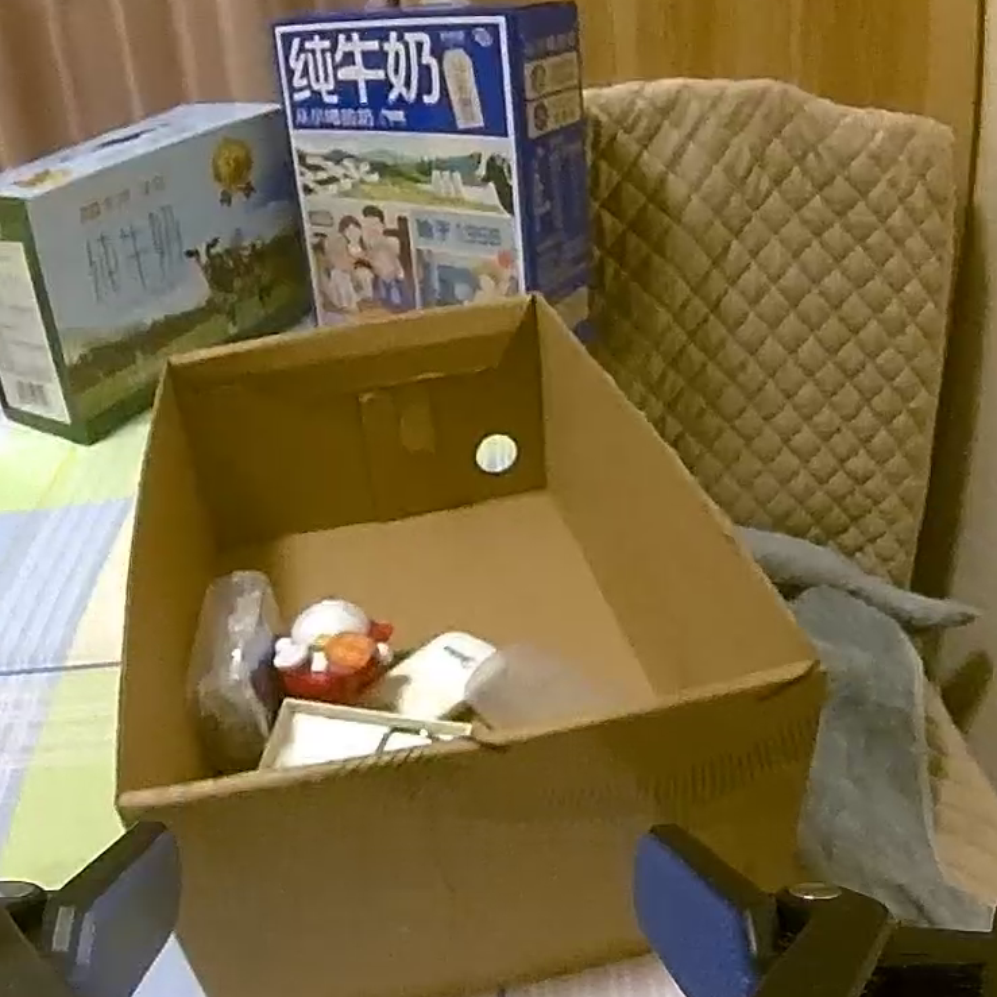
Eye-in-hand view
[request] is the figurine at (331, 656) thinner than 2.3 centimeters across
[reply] no
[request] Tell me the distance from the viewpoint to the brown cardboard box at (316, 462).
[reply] roughly 58.6 centimeters
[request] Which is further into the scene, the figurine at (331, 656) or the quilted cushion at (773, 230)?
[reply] the quilted cushion
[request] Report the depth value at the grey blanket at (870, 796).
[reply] roughly 73.3 centimeters
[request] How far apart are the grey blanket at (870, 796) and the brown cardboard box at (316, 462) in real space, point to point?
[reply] roughly 50.5 centimeters
